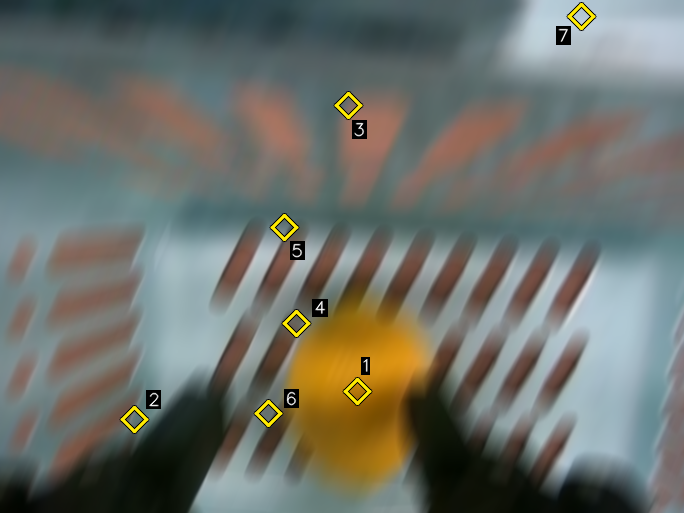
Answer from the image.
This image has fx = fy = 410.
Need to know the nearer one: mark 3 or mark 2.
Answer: Mark 3
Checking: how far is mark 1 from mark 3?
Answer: 12.4cm
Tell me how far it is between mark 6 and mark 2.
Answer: 6.6cm
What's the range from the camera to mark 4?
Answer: 21.7cm
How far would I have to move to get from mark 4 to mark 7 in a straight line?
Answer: 19.1cm
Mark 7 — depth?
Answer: 4.3cm
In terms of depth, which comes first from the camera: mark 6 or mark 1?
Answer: Mark 1
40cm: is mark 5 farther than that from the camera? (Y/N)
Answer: N
